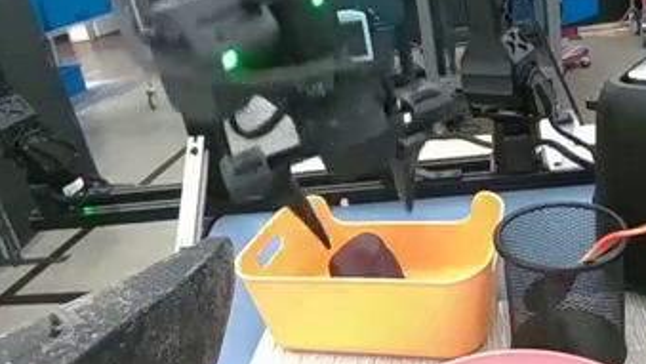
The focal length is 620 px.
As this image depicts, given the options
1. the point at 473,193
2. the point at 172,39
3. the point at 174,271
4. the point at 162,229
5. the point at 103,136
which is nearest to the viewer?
the point at 174,271

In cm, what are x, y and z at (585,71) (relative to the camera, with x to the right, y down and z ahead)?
(142.7, -59.7, 315.0)

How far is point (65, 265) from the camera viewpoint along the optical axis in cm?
271.3

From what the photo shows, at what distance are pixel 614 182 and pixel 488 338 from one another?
150 millimetres

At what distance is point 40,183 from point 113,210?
9.2cm

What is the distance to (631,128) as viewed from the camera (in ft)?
1.316

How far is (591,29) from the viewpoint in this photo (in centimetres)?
353.1

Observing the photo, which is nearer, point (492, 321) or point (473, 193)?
point (492, 321)

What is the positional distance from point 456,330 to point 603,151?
0.169 meters

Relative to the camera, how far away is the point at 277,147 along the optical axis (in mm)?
451

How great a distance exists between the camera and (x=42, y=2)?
3.559m

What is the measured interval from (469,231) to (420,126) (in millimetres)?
130

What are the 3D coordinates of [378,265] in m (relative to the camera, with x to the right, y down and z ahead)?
(0.047, 0.068, 0.503)

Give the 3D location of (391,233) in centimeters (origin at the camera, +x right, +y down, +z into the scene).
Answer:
(6.6, 4.8, 57.5)

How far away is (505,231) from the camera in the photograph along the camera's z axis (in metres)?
0.421

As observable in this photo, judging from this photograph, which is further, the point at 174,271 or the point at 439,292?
the point at 439,292

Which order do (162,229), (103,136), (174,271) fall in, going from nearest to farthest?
(174,271), (162,229), (103,136)

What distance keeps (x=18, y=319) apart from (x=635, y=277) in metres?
2.384

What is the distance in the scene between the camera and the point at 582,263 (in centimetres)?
36.8

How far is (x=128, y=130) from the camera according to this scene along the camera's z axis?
3918 millimetres

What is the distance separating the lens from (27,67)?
9.783 ft

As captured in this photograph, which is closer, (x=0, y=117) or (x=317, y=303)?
(x=317, y=303)

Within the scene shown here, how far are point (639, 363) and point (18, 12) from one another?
3150 mm
